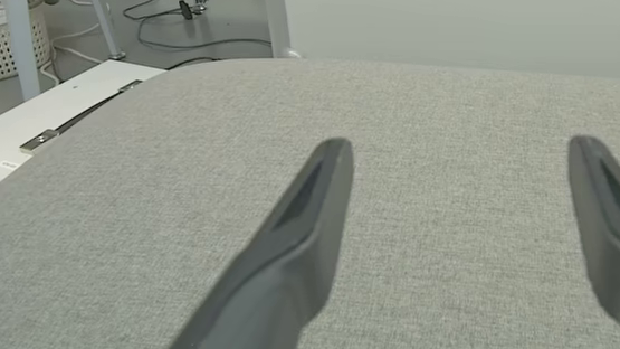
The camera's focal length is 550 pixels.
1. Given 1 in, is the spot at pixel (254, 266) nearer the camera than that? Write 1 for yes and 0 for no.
0
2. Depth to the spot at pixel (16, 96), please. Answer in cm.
130.4
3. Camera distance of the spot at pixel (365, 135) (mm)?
366
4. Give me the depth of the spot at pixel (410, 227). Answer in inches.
11.4
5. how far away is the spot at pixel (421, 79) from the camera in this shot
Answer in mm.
434
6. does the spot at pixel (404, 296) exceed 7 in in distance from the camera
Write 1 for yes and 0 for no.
1
